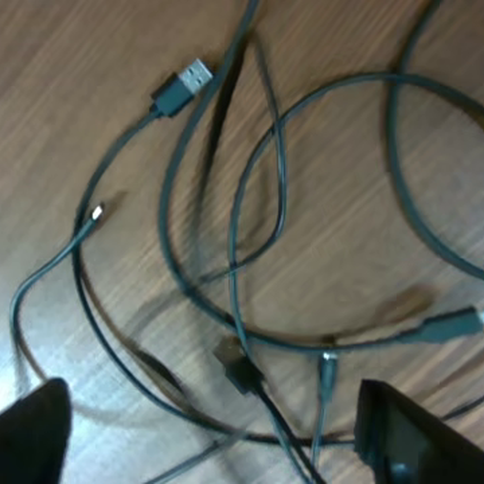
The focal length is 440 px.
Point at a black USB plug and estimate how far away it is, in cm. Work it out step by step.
Pixel: (175, 94)
Edge pixels: (157, 112), (204, 65)
Apparent size = √((204 − 157)² + (112 − 65)²) = 66 px
True size ≈ 3.2 cm
Distance from the camera = focal length × true size ÷ apparent size = 440 × 3.2 ÷ 66 = 21.3 cm
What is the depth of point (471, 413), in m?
0.213
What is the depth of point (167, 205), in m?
0.229
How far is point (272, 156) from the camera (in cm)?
21.7
